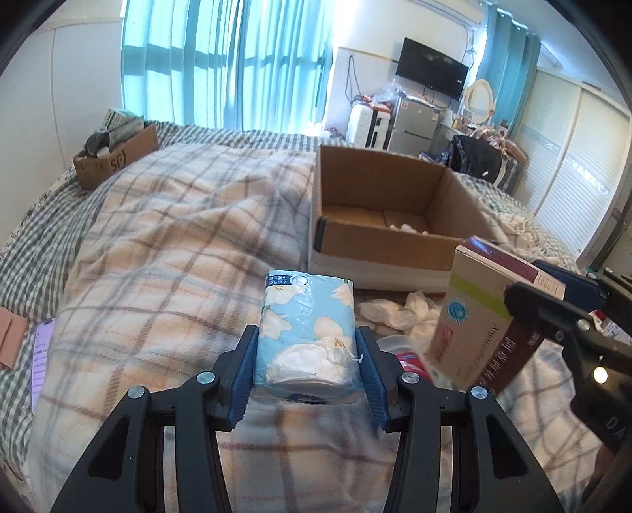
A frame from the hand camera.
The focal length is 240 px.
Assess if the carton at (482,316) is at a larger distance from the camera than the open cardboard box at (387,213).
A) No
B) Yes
A
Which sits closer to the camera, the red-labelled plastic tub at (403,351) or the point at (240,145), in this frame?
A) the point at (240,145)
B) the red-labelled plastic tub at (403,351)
B
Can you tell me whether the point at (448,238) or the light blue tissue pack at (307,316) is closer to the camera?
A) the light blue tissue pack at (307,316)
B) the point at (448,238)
A
